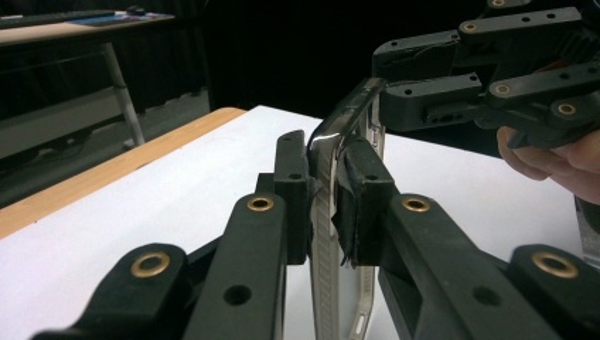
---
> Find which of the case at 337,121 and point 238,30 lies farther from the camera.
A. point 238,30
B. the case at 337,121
A
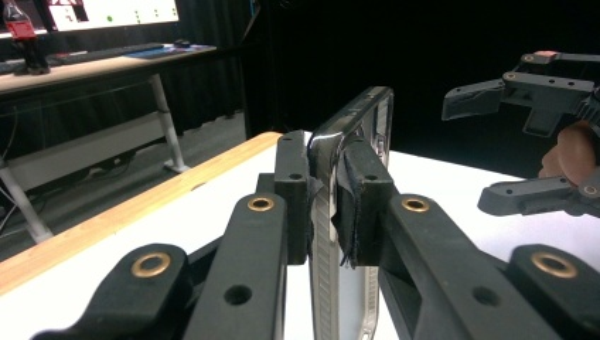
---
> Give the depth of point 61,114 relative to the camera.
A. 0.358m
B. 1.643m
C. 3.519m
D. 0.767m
B
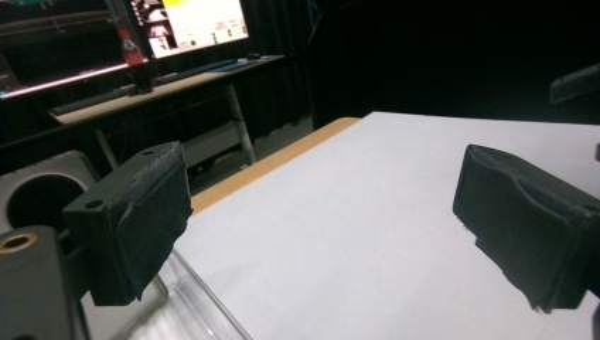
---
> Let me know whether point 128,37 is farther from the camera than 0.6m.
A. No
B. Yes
B
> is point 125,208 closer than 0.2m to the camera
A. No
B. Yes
B
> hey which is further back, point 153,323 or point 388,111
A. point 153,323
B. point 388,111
B
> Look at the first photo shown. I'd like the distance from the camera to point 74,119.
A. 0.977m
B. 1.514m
B
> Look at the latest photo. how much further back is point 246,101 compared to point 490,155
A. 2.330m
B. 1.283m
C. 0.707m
A
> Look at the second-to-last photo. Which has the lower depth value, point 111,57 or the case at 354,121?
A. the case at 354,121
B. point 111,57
A
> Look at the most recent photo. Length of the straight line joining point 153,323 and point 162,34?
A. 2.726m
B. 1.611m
B
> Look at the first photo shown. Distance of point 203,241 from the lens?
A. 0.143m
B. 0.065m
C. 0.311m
C
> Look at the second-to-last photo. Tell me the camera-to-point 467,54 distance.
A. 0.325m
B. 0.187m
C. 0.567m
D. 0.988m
D
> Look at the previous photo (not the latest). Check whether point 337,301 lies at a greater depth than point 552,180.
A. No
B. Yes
A
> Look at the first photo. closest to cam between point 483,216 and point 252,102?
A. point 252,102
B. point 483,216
B
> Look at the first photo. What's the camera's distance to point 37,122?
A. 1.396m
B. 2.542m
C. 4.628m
A
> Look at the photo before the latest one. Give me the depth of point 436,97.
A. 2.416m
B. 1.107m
B
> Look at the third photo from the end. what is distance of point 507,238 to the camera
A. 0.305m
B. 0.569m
A
